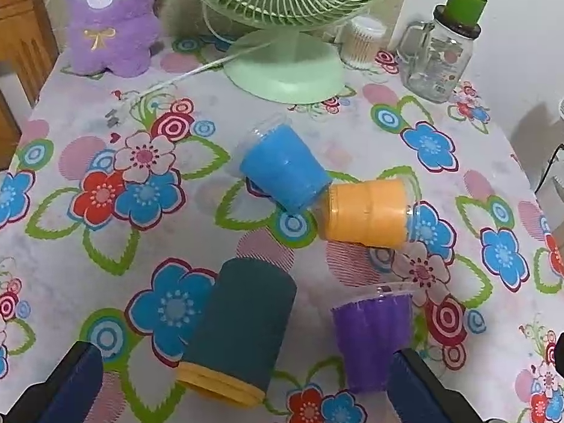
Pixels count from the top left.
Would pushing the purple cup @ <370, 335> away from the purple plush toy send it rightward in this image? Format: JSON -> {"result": "yes"}
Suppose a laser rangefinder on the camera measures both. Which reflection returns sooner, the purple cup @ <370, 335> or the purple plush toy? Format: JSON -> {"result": "the purple cup"}
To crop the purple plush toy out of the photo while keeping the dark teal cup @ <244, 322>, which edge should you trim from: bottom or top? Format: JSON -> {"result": "top"}
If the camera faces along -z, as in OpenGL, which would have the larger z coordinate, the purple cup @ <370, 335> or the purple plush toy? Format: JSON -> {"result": "the purple cup"}
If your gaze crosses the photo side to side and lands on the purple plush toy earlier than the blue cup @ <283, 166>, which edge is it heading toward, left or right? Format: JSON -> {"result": "right"}
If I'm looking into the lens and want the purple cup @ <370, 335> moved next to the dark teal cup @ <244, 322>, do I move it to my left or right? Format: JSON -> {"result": "right"}
